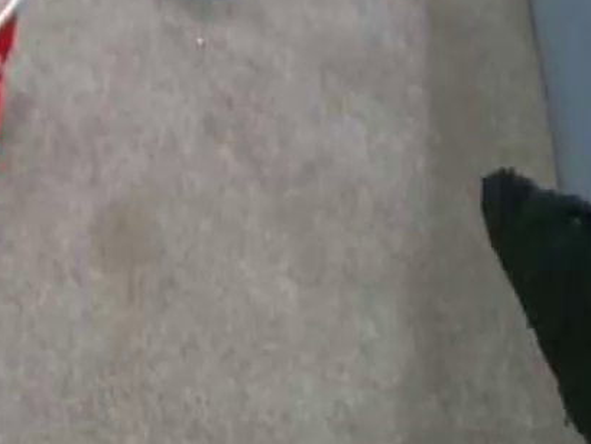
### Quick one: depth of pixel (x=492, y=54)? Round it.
30 inches

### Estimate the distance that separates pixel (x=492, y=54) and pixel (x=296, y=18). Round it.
8 inches

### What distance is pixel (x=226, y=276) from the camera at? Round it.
19 inches

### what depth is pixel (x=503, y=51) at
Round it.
31 inches

